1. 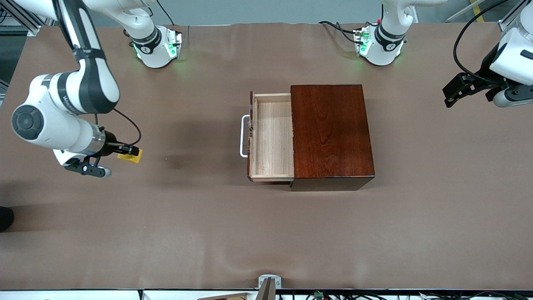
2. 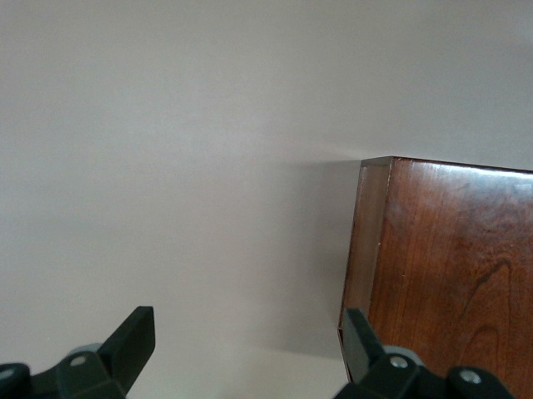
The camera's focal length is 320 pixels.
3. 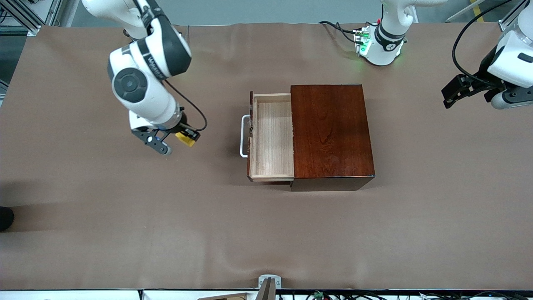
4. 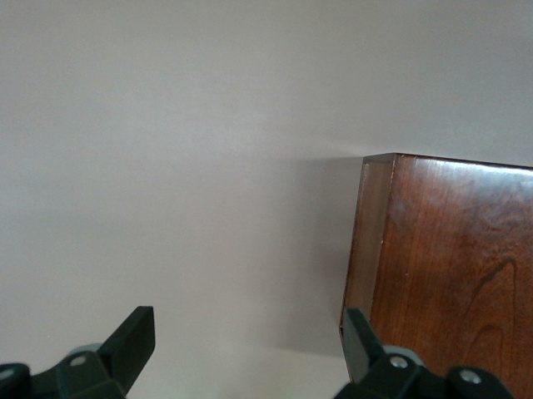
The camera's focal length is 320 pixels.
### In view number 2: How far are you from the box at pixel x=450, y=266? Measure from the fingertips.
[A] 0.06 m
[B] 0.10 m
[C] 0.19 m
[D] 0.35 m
D

